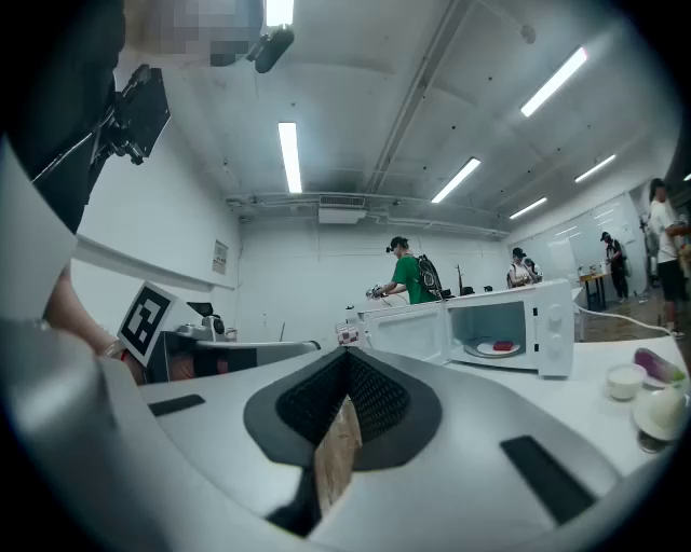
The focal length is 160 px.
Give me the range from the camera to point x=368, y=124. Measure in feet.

5.9 ft.

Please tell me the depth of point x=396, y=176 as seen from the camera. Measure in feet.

10.1 ft.

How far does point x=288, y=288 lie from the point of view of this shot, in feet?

10.3 ft.

